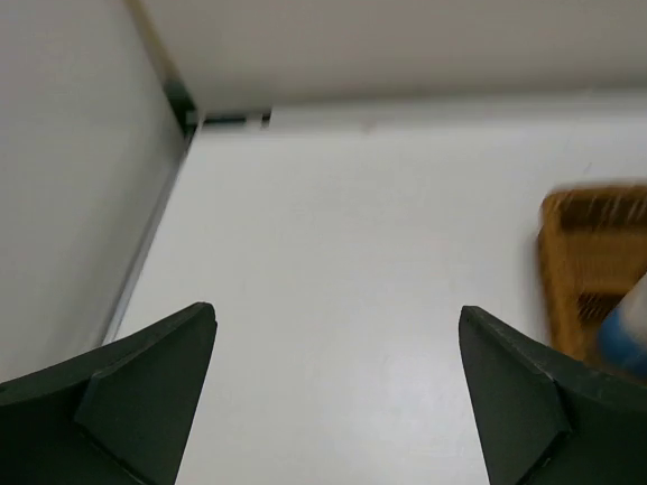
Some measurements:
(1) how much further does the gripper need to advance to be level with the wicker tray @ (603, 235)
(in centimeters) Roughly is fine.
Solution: 25
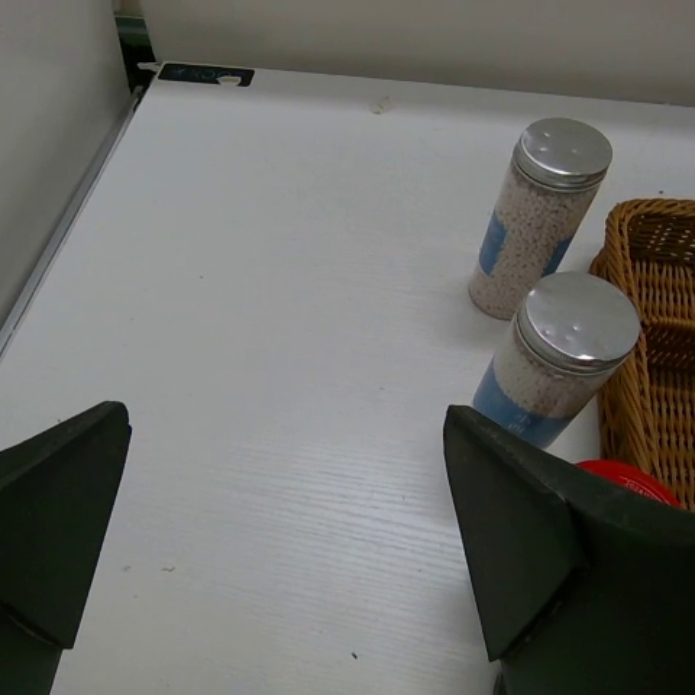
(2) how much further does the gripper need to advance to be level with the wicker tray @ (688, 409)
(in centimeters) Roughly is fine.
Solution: 15
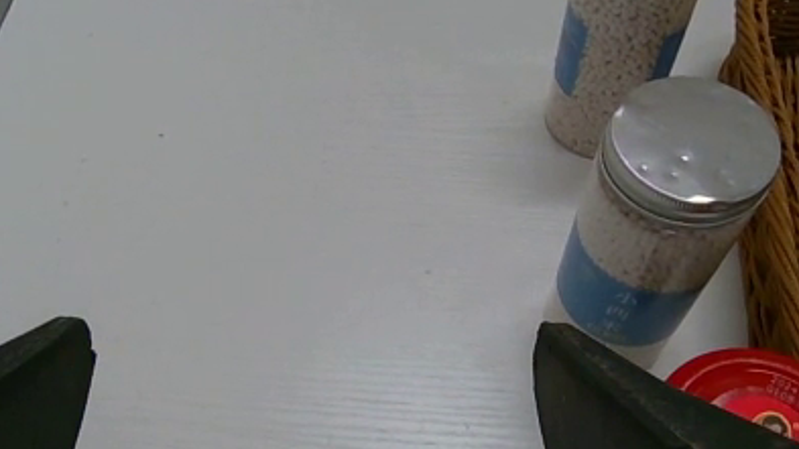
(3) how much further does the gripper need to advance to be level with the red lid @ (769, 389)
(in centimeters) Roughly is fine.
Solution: 4
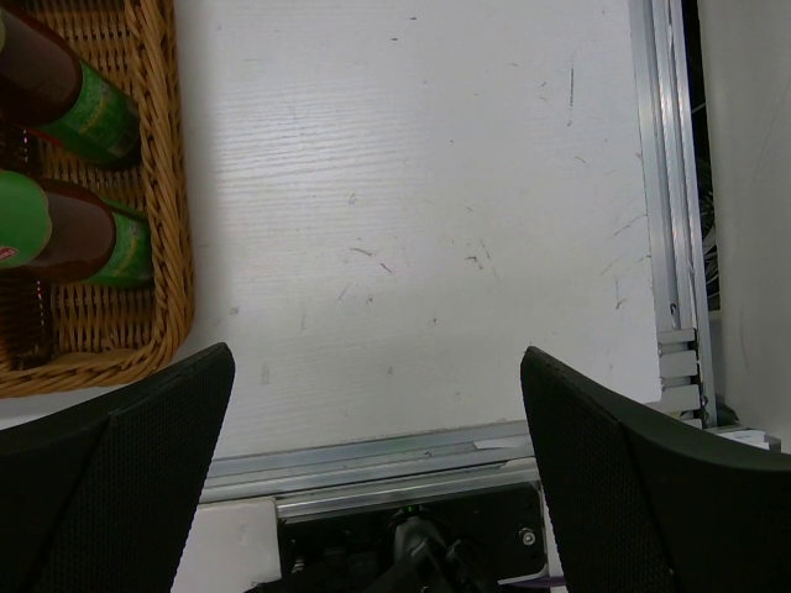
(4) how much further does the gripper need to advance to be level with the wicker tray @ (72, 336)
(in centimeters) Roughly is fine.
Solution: 11
